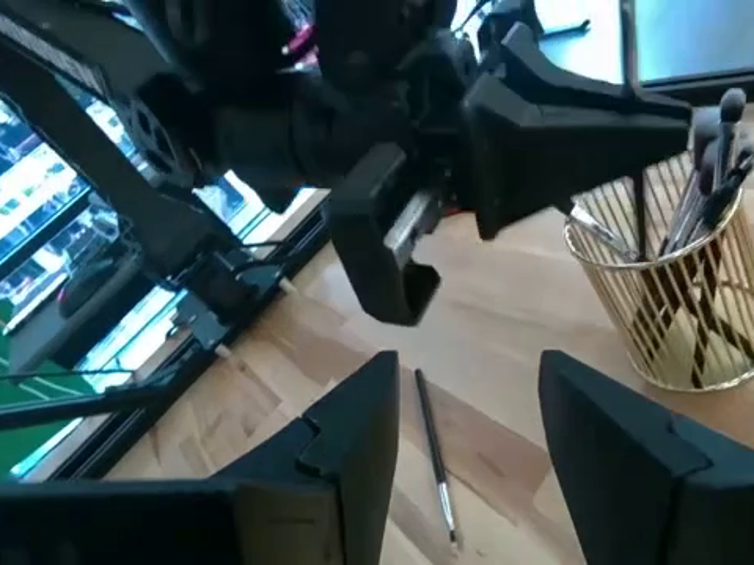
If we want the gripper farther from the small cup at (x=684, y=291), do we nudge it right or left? Left
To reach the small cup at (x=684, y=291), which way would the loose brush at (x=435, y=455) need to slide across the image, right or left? Right
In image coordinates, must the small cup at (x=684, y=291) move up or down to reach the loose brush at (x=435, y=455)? Down
